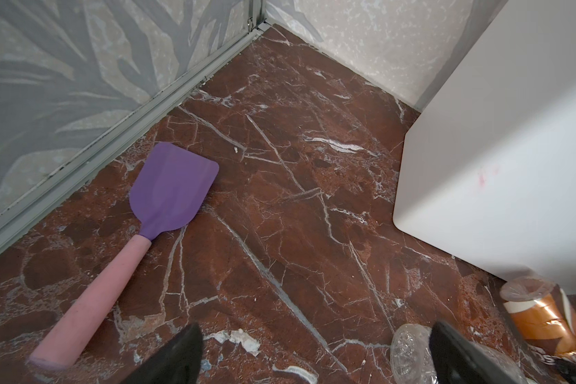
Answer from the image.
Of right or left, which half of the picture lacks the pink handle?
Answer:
Right.
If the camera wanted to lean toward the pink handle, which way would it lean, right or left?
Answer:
Left.
